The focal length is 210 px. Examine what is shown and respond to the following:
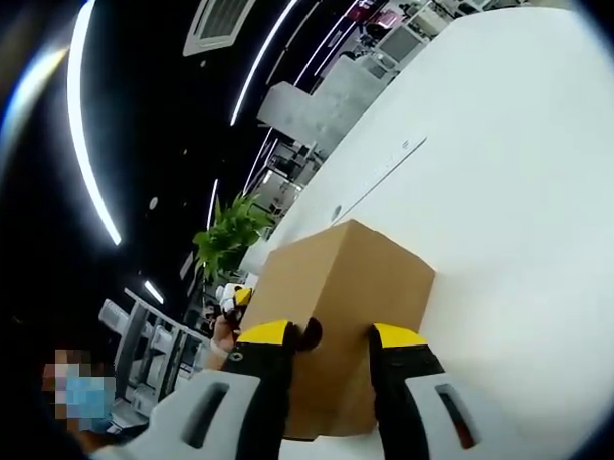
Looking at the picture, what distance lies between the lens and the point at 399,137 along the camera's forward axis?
34.6 centimetres

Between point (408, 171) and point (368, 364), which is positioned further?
point (408, 171)

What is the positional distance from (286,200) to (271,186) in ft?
2.02

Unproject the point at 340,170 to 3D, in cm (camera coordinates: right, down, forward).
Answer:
(10.4, -19.0, 64.6)

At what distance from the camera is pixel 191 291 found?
4944 millimetres

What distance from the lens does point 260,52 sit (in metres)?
2.85

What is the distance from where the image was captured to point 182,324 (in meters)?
1.71

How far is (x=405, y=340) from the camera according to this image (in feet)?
0.28

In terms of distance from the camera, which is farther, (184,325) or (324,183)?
(184,325)

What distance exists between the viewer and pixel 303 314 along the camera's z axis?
110mm

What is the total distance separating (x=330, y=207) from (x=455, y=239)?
40.1cm

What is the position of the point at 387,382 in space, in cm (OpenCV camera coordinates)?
(2.9, 5.8, 6.0)

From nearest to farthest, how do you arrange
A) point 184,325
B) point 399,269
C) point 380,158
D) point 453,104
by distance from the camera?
point 399,269
point 453,104
point 380,158
point 184,325

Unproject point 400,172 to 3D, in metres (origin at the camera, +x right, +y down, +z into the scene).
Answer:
(0.140, -0.088, 0.289)

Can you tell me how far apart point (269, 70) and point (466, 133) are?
5286 mm

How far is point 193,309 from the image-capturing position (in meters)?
4.73

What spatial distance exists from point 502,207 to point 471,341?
4.06 inches

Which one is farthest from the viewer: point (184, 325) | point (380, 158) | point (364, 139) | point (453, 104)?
point (184, 325)

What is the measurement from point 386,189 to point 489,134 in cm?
18.4

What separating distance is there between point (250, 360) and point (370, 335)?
0.07 meters

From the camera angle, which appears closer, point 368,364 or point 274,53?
point 368,364

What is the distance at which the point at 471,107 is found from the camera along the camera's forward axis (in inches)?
6.89

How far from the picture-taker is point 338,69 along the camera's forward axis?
76.3 cm
